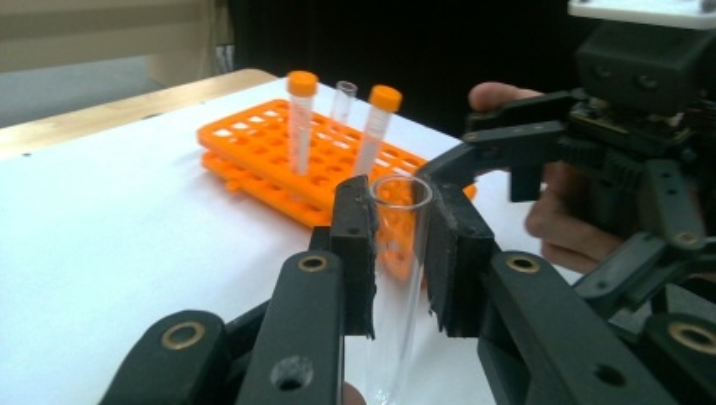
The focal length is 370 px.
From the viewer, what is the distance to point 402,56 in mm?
1157

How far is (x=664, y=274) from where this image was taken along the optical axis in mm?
125

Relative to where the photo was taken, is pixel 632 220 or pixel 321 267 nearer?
pixel 321 267

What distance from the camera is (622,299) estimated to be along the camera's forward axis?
4.79 inches

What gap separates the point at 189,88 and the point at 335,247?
577mm

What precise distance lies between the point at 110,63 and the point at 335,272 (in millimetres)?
2671

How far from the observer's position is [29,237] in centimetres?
26.8

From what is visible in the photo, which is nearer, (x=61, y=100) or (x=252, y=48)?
(x=252, y=48)

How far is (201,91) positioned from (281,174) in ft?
1.119

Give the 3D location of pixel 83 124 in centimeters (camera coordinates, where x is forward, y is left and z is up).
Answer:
(43.5, 32.8, 9.4)

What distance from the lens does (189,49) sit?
169.9 cm

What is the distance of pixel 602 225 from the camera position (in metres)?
0.206

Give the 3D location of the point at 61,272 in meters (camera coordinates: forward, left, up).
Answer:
(0.251, 0.204, -0.048)

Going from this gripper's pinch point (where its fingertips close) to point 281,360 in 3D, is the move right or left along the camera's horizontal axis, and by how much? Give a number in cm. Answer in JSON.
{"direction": "left", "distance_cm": 2.0}

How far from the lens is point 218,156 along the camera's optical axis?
0.354m

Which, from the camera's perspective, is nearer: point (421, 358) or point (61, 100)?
point (421, 358)

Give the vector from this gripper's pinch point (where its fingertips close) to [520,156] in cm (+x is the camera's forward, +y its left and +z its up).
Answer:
(7.9, -7.5, 2.6)

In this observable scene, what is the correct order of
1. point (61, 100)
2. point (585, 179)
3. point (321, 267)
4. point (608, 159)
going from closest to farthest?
point (321, 267) < point (608, 159) < point (585, 179) < point (61, 100)

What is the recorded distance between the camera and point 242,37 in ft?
4.577

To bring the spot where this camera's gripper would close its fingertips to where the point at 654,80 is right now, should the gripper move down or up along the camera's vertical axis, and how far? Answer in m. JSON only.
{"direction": "up", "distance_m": 0.054}

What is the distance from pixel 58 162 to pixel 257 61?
1234 millimetres

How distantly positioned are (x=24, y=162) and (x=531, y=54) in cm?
103.0

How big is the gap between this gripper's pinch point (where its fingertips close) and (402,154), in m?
0.261

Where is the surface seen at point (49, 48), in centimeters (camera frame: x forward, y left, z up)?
(128.7, 108.9, 54.7)

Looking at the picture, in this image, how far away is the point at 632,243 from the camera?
128 mm

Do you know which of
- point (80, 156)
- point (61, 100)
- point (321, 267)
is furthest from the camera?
point (61, 100)

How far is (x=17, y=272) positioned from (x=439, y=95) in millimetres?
1085
